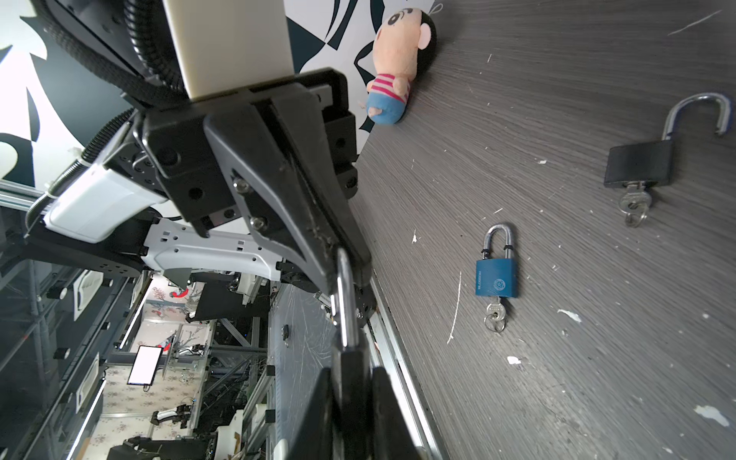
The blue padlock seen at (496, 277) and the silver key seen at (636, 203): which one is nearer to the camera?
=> silver key
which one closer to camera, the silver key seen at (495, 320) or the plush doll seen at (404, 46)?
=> silver key
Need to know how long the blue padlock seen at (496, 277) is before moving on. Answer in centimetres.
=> 7.3
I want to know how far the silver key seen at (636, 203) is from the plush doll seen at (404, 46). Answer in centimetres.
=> 37.6
